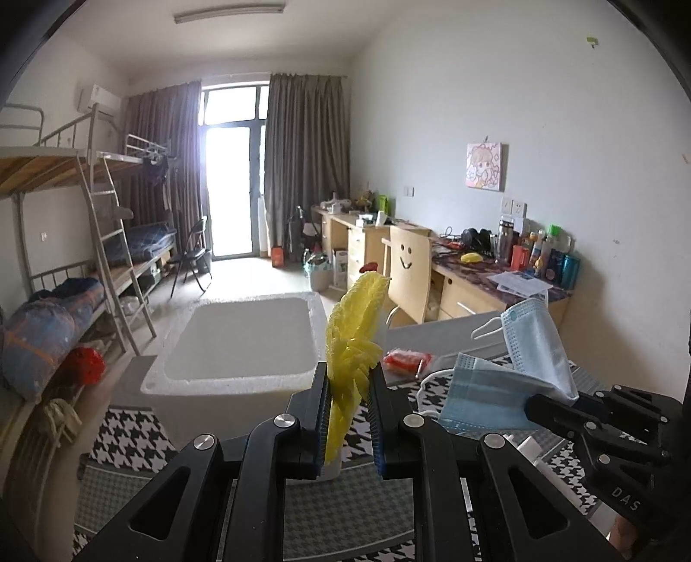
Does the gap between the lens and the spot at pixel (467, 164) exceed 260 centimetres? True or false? False.
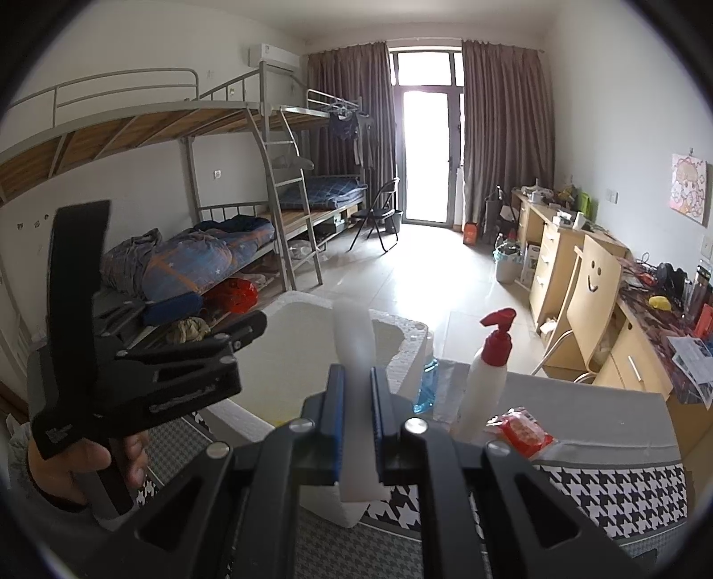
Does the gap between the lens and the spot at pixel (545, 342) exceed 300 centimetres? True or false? False.
